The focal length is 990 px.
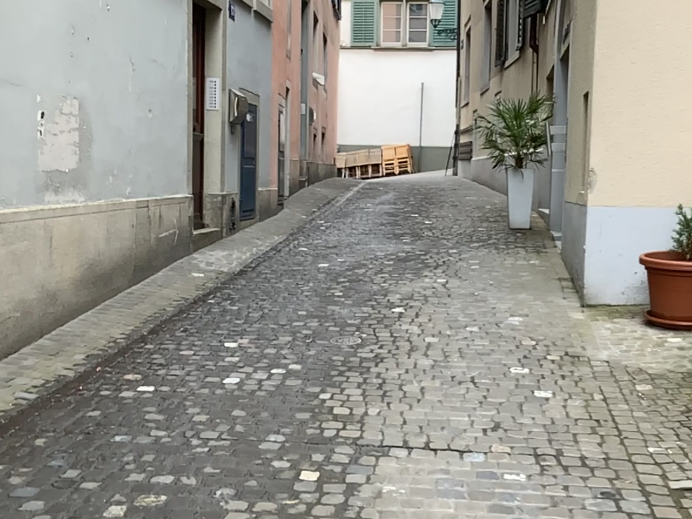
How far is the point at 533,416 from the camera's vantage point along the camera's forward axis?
14.9 feet

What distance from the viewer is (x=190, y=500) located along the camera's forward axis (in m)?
3.62

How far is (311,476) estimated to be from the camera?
3.82m

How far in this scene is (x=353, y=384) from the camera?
4.99m

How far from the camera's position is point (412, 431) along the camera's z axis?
4.34 meters

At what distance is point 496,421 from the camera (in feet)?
14.7

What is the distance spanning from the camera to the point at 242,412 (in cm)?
460
